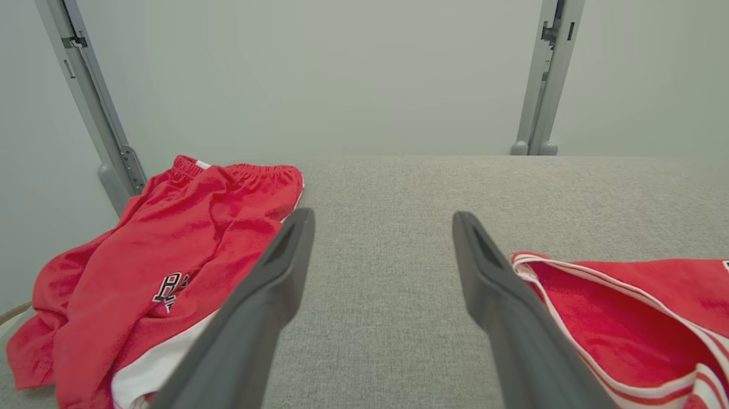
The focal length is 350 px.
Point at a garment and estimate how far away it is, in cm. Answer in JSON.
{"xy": [134, 286], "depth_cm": 22.8}
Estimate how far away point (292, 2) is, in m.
0.694
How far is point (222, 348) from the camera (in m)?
0.061
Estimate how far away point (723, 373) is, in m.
0.157
